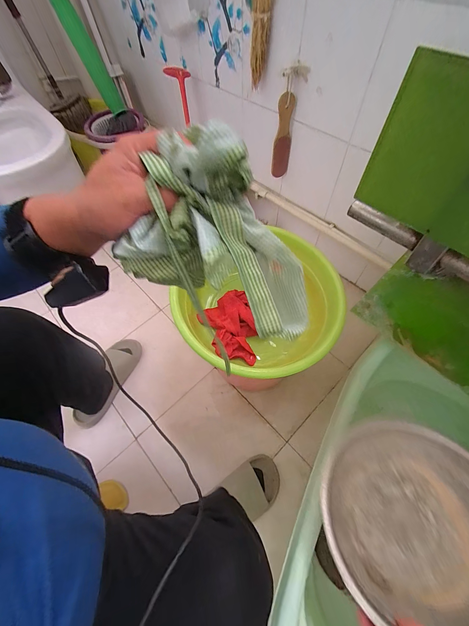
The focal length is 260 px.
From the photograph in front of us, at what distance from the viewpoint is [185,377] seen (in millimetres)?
827

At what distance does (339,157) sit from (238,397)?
2.530 ft

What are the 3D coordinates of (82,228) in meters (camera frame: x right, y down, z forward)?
(-0.135, -0.075, 0.230)

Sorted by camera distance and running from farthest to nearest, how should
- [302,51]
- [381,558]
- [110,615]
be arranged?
[302,51] > [381,558] > [110,615]

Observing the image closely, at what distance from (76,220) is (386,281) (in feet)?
1.870

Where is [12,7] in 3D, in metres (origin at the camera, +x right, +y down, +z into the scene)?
(-0.762, -1.047, 0.891)

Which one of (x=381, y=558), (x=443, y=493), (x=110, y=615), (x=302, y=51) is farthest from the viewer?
(x=302, y=51)

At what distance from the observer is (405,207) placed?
0.964ft

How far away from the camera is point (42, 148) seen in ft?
3.342

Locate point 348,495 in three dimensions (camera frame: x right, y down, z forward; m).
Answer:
(0.191, 0.306, 0.435)

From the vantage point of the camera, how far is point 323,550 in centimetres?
55.0

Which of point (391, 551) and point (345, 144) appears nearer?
point (391, 551)

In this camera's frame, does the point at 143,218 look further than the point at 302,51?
No

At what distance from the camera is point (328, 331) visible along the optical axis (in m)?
0.518

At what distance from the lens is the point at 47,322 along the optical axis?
0.544 metres

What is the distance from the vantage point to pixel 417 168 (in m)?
0.254

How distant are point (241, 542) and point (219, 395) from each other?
48.4cm

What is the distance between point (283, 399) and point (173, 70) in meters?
1.239

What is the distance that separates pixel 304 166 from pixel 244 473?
94.1 cm

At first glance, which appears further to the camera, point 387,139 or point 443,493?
point 443,493

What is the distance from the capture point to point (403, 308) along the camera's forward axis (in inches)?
20.80

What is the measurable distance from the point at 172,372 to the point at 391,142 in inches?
30.64

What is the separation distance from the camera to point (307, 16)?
2.010ft
